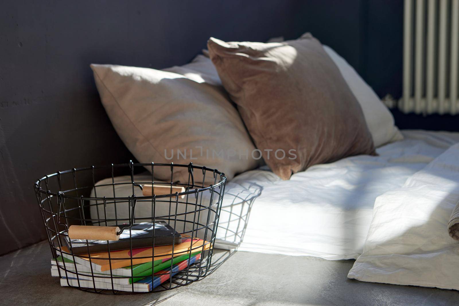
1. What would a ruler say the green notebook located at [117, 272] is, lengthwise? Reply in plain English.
Maybe 0.27 m.
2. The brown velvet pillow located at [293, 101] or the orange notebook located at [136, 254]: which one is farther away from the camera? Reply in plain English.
I'd go with the brown velvet pillow.
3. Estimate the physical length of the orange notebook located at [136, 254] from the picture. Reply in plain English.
0.26 m or so.
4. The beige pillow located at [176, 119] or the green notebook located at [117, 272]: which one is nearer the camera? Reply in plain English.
The green notebook is nearer.
